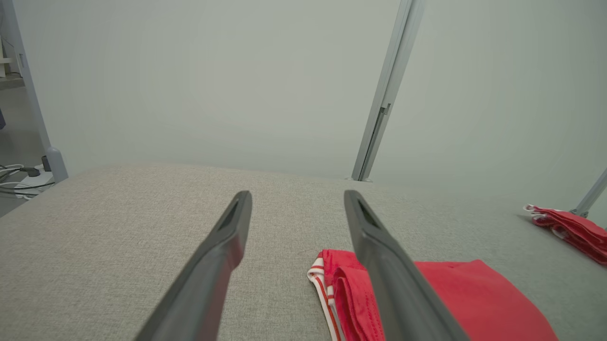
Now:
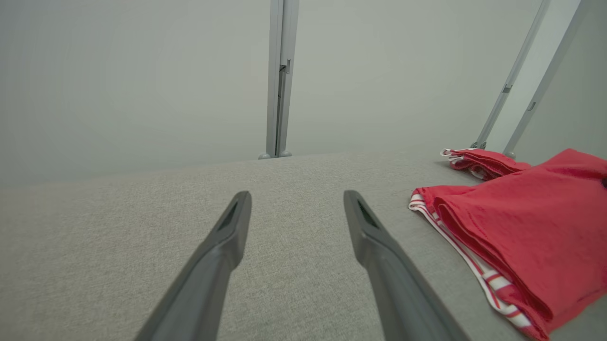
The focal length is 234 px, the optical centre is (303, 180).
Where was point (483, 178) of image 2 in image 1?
[564, 239]
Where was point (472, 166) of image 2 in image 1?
[554, 225]
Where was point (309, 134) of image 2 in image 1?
[392, 168]
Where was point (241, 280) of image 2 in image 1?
[353, 252]
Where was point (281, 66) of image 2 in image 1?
[381, 108]
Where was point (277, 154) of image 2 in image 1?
[359, 179]
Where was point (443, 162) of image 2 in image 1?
[525, 217]
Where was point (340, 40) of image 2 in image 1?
[438, 93]
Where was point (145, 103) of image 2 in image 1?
[273, 123]
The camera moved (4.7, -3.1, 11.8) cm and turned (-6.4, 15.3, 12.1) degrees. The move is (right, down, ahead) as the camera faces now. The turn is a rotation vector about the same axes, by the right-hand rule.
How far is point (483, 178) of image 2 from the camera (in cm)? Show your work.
In image 1: (564, 239)
Lens distortion: too large to triangulate
Depth ≈ 39.9 cm
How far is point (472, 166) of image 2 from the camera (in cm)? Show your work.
In image 1: (554, 225)
Lens distortion: too large to triangulate
Depth ≈ 41.3 cm
